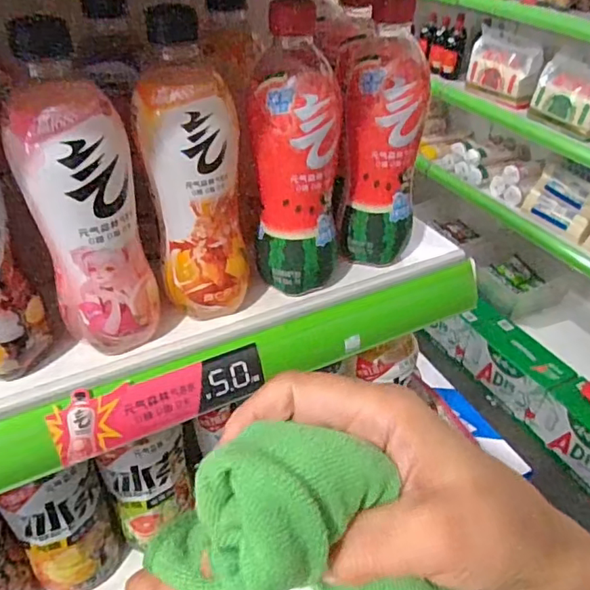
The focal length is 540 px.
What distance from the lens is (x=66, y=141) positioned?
304mm

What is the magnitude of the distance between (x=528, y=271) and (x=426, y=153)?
66.7 centimetres

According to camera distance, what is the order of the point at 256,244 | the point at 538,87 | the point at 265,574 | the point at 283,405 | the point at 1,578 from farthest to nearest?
the point at 538,87 > the point at 1,578 > the point at 256,244 > the point at 283,405 > the point at 265,574

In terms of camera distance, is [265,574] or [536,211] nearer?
[265,574]

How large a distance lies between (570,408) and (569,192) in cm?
71.7

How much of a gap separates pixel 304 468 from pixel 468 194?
85.53 inches

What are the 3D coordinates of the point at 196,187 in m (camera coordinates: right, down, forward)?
(-0.064, -0.070, 0.357)

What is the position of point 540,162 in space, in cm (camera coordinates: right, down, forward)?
(86.5, -46.4, 189.3)

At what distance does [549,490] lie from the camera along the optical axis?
5.769 feet

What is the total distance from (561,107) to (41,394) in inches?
71.68

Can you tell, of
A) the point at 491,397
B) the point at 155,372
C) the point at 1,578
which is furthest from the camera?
the point at 491,397

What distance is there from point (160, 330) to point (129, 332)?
31 millimetres

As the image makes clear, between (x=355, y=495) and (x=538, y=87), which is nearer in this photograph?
(x=355, y=495)

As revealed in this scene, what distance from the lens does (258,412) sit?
7.19 inches

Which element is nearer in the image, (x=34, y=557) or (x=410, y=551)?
(x=410, y=551)

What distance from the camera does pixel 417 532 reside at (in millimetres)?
158

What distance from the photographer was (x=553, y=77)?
174.5 centimetres

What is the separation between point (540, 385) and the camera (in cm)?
176.0

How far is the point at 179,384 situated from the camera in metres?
0.392

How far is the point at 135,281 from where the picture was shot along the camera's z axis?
0.372 m

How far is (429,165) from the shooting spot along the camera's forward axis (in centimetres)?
235.4

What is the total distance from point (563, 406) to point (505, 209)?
748 mm

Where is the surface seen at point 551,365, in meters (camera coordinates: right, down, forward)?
(0.859, 0.236, 1.781)
